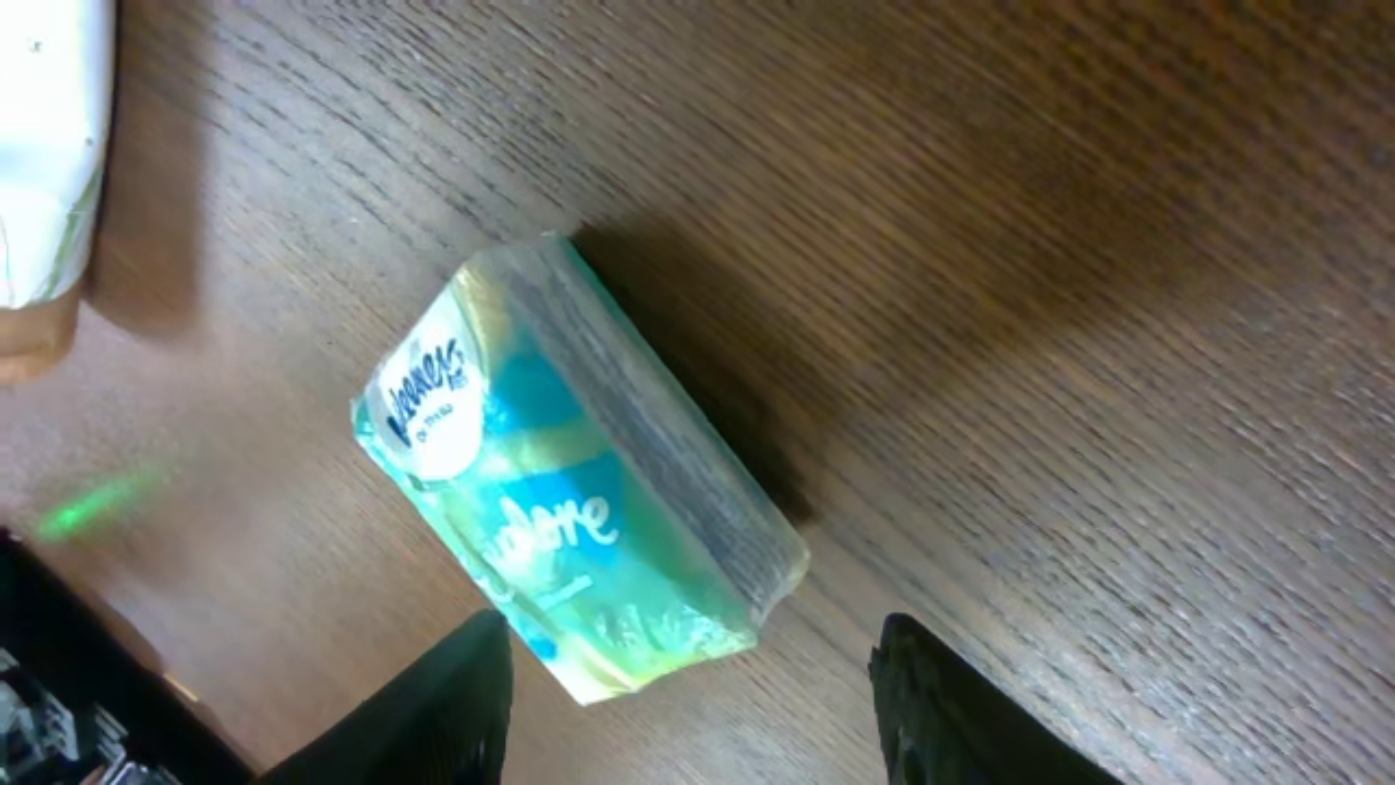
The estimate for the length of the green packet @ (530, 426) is 7.1 centimeters.
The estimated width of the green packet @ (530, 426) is 5.0 centimeters.
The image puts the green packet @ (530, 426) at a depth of 10.7 centimeters.
